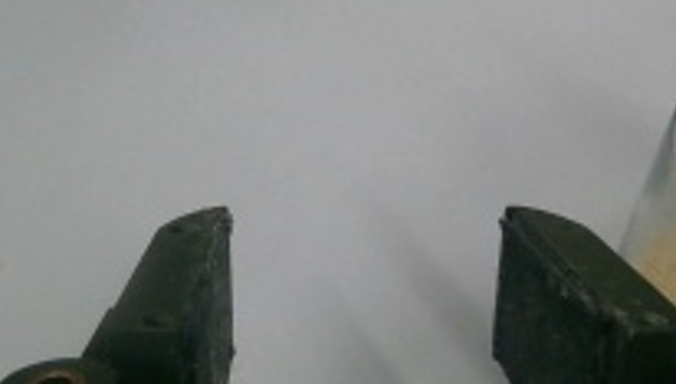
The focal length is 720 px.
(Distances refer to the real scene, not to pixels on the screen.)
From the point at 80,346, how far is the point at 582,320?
0.132m

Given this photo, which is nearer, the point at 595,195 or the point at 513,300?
the point at 513,300

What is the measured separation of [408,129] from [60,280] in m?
0.100

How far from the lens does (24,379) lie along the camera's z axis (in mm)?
69

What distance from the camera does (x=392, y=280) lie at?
17.0 centimetres

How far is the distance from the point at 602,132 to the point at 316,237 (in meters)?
0.078

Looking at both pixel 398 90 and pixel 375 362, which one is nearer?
pixel 375 362

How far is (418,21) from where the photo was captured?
218 millimetres

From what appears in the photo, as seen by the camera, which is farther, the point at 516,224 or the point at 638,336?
the point at 516,224

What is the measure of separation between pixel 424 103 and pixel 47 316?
115 mm

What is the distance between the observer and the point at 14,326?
177 millimetres

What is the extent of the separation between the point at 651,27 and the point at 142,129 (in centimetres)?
14.7

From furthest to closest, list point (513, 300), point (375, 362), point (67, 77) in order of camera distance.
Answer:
point (67, 77)
point (375, 362)
point (513, 300)

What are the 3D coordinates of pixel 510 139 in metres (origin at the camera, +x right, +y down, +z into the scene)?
(0.045, -0.013, 0.188)

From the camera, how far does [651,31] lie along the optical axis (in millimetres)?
202

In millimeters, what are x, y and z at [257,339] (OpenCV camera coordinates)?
(-19, 35, 166)

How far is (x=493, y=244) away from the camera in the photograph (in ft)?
0.562

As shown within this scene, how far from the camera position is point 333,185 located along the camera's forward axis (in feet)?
0.616

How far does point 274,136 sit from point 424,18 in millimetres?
60

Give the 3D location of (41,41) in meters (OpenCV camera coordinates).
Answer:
(-0.100, -0.051, 0.238)

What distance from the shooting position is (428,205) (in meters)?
0.180

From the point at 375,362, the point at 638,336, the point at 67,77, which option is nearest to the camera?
the point at 638,336

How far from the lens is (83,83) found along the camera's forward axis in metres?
0.224
